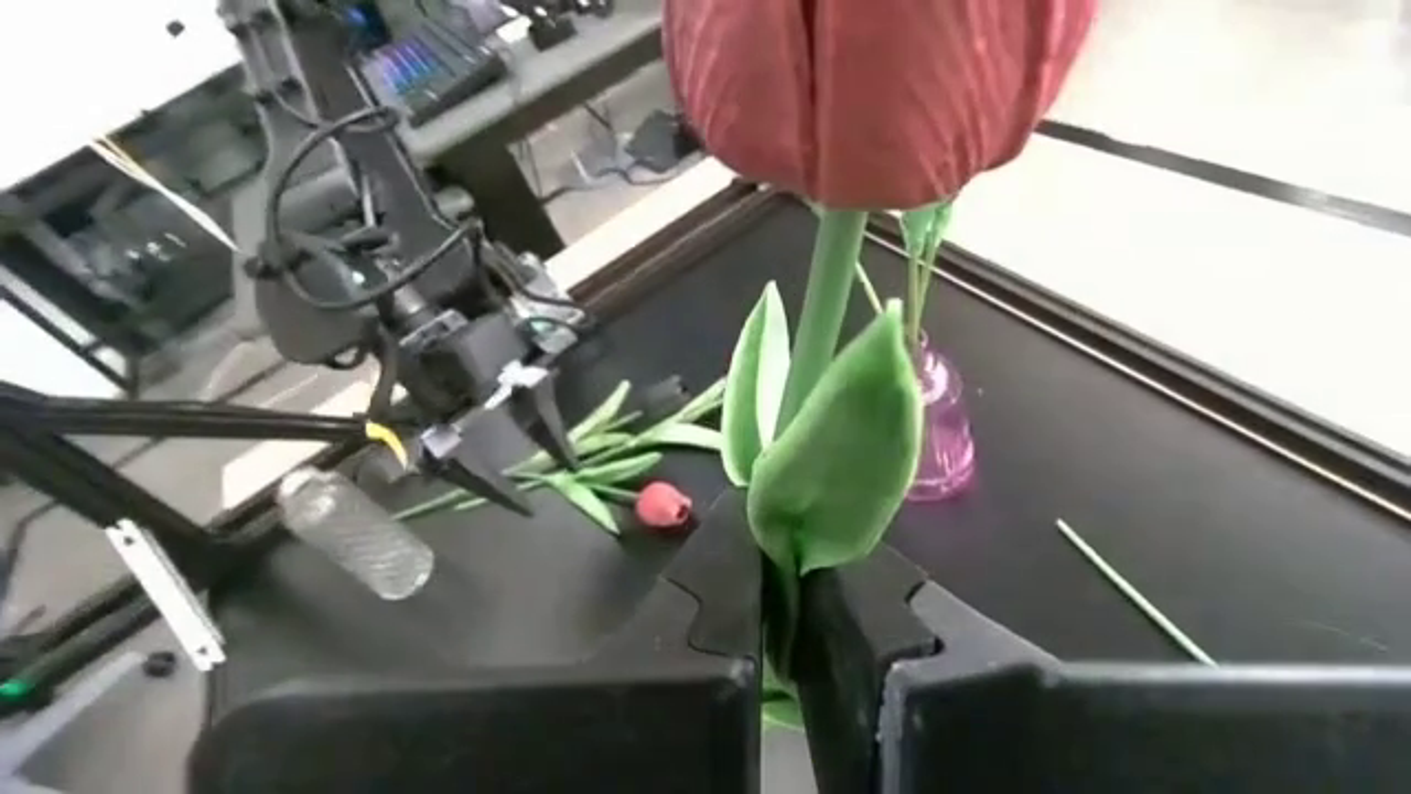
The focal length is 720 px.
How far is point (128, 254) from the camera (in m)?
2.991
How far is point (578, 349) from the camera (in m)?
0.767
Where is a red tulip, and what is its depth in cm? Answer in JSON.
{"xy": [860, 100], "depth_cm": 7.1}
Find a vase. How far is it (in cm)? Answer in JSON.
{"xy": [942, 477], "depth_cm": 48.5}
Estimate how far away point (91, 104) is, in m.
2.480
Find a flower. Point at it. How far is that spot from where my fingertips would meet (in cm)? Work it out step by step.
Where the fingertips would meet: pixel (788, 519), depth ≈ 10.9 cm
Flower: pixel (664, 506), depth ≈ 54.1 cm
Forward = object depth - fingertip depth = 54.1 - 10.9 = 43.2 cm
Right of the fingertips ≈ -5.2 cm
Down from the fingertips ≈ 6.3 cm
Total distance = sqrt(forward^2 + right^2 + down^2) = sqrt(43.2^2 + (-5.2)^2 + 6.3^2) = 44.0 cm
